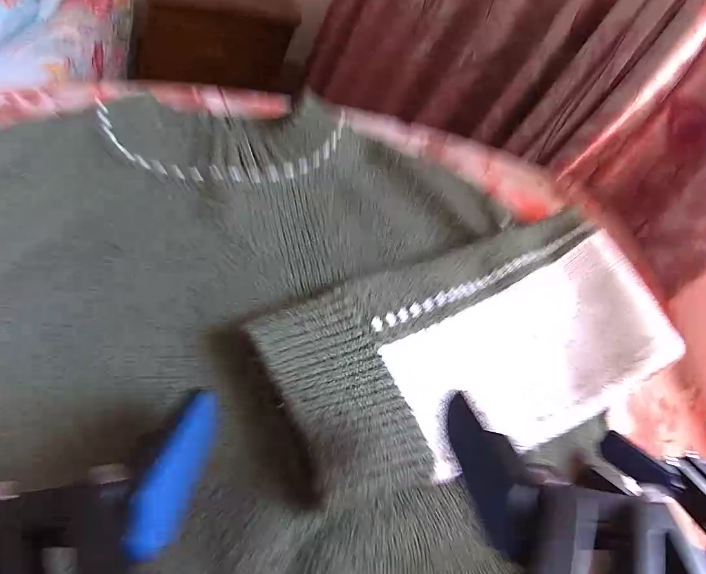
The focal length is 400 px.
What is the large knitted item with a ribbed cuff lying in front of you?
It is a sweater.
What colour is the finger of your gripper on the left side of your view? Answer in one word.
Blue
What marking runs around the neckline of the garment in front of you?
A curved line of short white dashes runs around the neckline.
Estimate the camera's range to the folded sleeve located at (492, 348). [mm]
184
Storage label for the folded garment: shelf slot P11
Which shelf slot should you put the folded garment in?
The folded garment should go in shelf slot P11.
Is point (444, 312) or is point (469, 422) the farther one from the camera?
point (444, 312)
